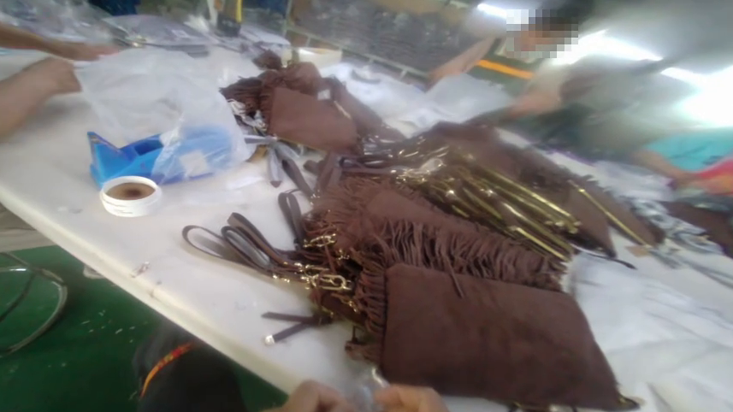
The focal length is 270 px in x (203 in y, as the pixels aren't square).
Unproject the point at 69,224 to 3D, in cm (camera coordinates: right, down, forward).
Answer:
(-39.2, 3.3, 26.8)

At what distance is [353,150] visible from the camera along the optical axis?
0.703 metres

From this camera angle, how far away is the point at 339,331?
1.106 feet

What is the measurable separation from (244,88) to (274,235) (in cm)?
47.2

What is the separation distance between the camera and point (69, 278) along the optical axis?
2.477 ft

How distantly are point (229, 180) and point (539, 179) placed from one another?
3.026 ft

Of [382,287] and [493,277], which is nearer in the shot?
[382,287]

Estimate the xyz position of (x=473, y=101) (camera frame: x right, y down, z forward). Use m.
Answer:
(0.460, -0.637, 1.398)

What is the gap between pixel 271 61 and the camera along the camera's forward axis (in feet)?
3.670

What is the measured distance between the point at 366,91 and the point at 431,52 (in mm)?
1629

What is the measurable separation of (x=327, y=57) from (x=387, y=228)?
116.3cm

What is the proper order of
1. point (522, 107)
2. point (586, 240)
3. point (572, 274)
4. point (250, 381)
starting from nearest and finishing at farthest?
point (250, 381), point (572, 274), point (586, 240), point (522, 107)

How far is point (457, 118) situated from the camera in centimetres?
130.8

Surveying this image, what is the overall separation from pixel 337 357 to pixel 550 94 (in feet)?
6.190

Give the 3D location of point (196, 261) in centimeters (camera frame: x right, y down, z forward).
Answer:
(-22.5, 10.0, 31.2)

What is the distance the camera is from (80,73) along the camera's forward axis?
0.273 m

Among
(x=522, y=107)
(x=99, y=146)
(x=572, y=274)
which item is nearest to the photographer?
(x=99, y=146)

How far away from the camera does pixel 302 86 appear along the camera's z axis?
24.95 inches

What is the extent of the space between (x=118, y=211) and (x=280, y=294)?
273mm

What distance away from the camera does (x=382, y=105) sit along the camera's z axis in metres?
1.004

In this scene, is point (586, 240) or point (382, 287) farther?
point (586, 240)

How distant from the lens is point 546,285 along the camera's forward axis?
448 mm
